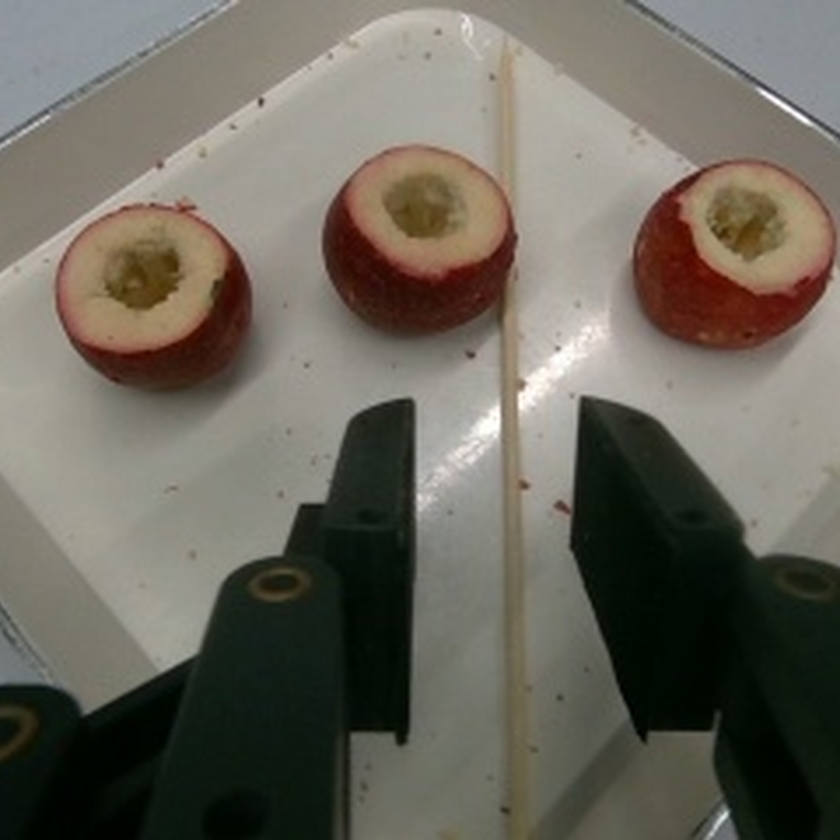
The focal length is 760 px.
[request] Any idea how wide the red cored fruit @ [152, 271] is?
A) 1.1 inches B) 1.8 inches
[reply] A) 1.1 inches
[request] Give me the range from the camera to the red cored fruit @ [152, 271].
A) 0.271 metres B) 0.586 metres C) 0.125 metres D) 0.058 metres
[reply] C) 0.125 metres
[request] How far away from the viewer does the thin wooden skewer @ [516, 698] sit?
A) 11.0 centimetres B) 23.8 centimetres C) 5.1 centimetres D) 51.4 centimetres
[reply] A) 11.0 centimetres
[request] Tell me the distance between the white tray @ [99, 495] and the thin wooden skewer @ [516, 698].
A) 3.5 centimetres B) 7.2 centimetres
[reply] B) 7.2 centimetres
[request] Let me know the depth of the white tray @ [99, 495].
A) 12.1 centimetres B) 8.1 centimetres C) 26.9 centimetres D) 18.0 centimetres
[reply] A) 12.1 centimetres
